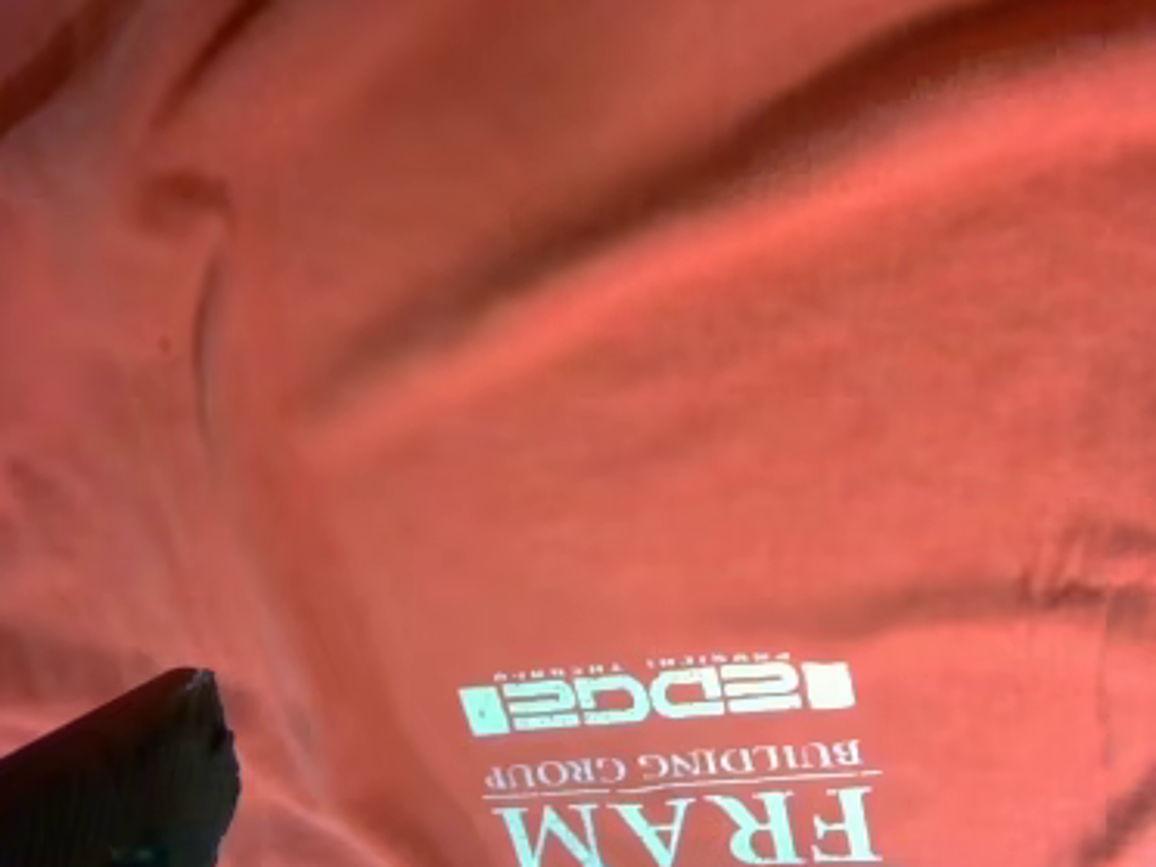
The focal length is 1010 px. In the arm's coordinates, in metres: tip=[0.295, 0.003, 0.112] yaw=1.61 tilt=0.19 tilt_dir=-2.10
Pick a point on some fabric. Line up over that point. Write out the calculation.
Fabric: pixel (713, 296)
Spot straight below the gripper: (796, 336)
Error right in the picture ~ -0.018 m
Error up in the picture ~ 0.008 m
Picture right, in the arm's axes = (cos(yaw), sin(yaw)) = (cos(1.61), sin(1.61)) = (-0.039, 0.999)
Picture up, in the arm's axes = (-sin(yaw), cos(yaw)) = (-0.999, -0.039)
Move = error right * picture right + error up * picture up = -0.018 * (-0.039, 0.999) + 0.008 * (-0.999, -0.039) = (-0.007, -0.018) m
Goal = tip + move = (0.295, 0.003) + (-0.007, -0.018) = (0.288, -0.015) m
Distance to move = sqrt((-0.007)**2 + (-0.018)**2) = 0.019 m
Lined up before the move (within 0.02 m)? 0.019 < 0.02, so yes
